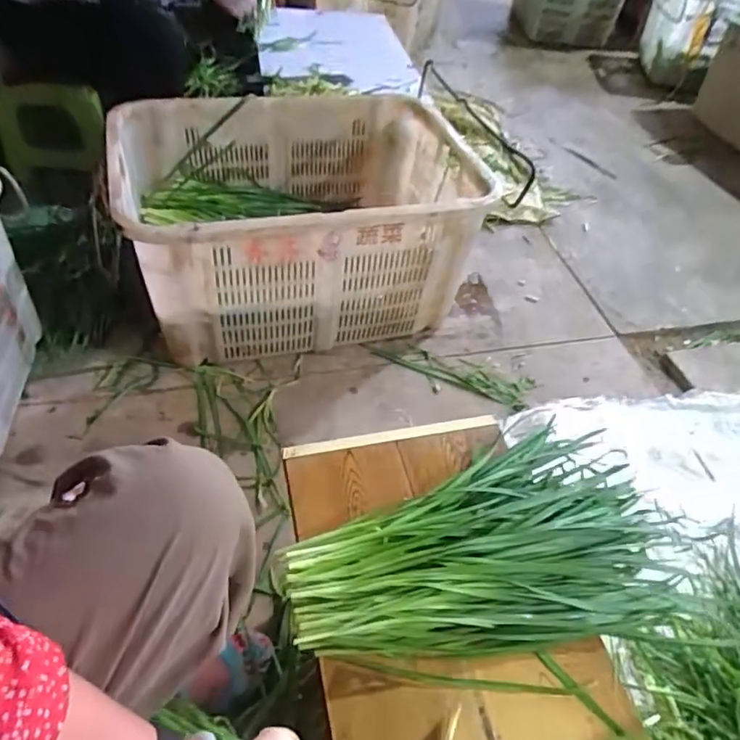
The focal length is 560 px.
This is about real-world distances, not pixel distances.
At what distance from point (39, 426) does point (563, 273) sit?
4.372 feet

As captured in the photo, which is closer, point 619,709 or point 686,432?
point 619,709

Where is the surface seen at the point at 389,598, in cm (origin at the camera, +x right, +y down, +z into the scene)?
(2.0, 23.2, 57.2)

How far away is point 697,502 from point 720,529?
0.059 metres

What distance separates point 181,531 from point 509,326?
3.558 ft

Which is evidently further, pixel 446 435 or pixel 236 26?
pixel 236 26

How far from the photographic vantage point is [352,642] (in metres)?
0.569

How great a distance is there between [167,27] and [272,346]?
0.814m

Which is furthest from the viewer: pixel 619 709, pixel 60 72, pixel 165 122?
pixel 60 72

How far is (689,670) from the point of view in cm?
82.4

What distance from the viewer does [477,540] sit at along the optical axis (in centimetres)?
62.4

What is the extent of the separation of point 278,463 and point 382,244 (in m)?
0.439

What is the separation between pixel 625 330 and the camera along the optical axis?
1425 millimetres

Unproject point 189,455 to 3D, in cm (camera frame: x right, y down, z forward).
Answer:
(-14.2, 6.8, 44.5)

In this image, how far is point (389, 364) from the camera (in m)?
1.230

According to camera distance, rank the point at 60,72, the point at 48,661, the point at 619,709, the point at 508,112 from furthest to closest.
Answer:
the point at 508,112
the point at 60,72
the point at 619,709
the point at 48,661

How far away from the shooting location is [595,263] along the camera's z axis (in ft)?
5.407

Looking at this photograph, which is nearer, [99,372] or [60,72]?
[99,372]

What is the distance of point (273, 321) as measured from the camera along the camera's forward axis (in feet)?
3.570

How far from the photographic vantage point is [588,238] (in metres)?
1.717

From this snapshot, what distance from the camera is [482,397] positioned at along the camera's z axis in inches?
46.71

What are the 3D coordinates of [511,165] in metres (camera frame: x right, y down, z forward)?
(0.475, -0.690, 1.898)

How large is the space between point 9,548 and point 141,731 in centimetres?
15.6
